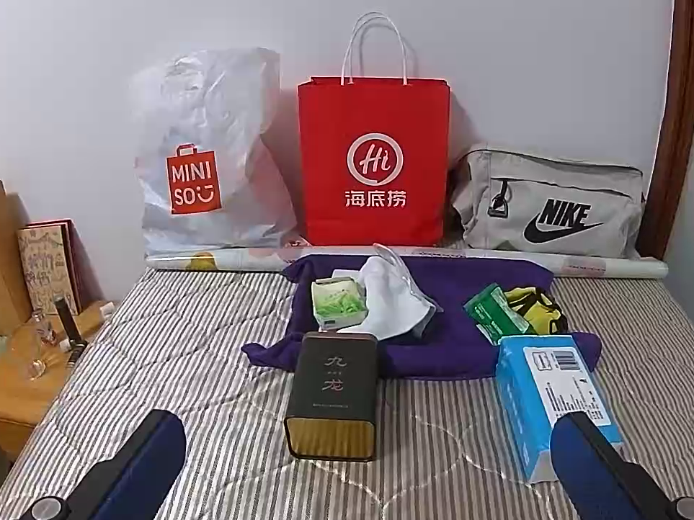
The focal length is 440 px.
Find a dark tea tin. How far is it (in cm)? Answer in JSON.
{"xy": [334, 397], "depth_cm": 38.4}
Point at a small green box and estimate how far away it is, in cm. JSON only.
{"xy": [338, 302], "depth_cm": 51.5}
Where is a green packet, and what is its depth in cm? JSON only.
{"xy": [493, 312], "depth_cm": 55.8}
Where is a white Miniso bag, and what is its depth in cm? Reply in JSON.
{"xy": [210, 163], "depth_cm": 59.7}
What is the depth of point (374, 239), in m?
0.733
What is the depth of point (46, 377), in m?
0.685
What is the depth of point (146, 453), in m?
0.085
